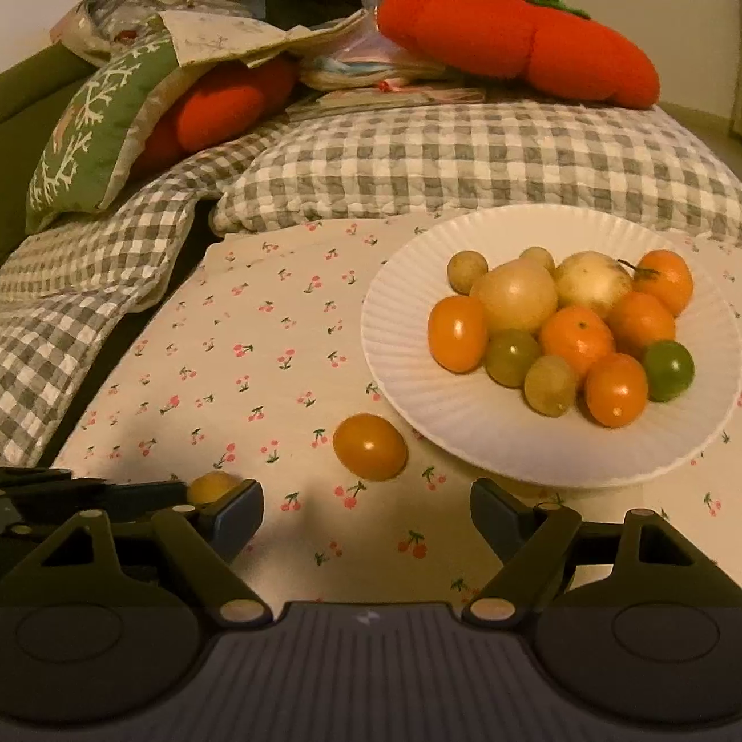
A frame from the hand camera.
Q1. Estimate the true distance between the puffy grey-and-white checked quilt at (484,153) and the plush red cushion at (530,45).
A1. about 15.6 centimeters

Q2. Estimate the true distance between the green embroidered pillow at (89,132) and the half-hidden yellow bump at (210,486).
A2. about 46.3 centimeters

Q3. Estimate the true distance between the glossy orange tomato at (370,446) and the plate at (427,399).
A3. about 3.3 centimeters

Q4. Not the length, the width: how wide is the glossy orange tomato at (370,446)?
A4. about 3.7 centimeters

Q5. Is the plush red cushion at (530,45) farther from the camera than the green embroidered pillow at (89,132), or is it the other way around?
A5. the green embroidered pillow

